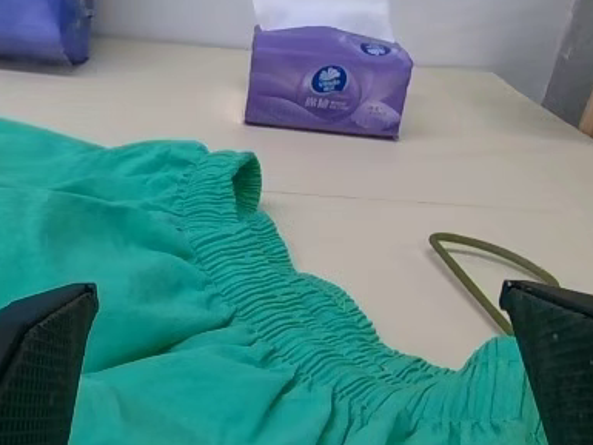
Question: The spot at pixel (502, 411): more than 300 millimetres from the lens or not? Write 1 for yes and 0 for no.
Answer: 0

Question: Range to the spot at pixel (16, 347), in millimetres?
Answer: 70 millimetres.

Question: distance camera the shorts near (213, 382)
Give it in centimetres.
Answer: 17.9 centimetres.

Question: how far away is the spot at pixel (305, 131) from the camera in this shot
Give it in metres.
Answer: 0.463 metres.

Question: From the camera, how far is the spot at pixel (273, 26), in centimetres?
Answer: 48.2 centimetres.

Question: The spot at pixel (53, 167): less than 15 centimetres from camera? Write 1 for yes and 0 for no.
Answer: 0

